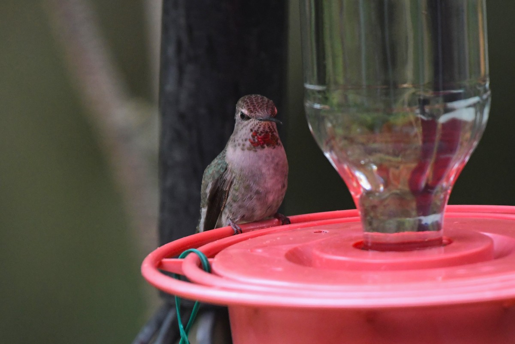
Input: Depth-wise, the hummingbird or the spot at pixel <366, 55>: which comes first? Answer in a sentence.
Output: Between the hummingbird and the spot at pixel <366, 55>, the one closer to the camera is the spot at pixel <366, 55>.
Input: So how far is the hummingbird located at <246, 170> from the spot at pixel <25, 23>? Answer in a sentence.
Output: The real-world distance between the hummingbird located at <246, 170> and the spot at pixel <25, 23> is approximately 20.0 cm.
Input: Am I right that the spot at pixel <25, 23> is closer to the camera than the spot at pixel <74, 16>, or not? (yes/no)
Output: No
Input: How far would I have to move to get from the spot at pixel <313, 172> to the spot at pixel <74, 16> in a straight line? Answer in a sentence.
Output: A string stretched from the spot at pixel <313, 172> to the spot at pixel <74, 16> would measure 14.0 cm.
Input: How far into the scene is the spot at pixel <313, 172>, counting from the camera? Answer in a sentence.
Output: The depth at the spot at pixel <313, 172> is 48.8 cm.
